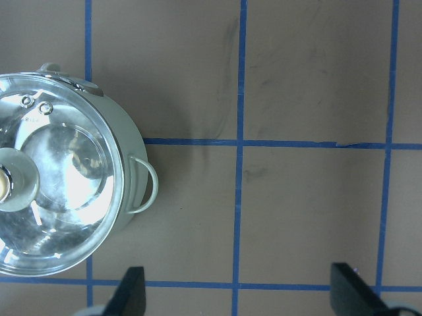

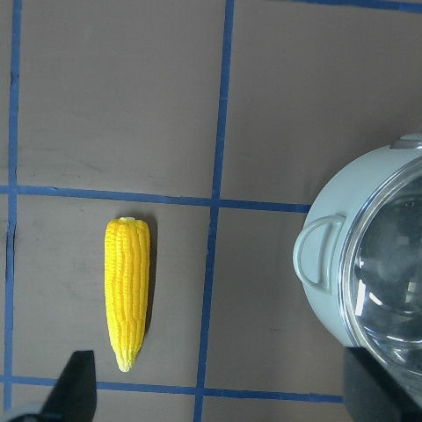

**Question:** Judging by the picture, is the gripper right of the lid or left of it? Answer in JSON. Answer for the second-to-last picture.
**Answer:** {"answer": "right"}

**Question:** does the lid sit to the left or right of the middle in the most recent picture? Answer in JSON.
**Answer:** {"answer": "right"}

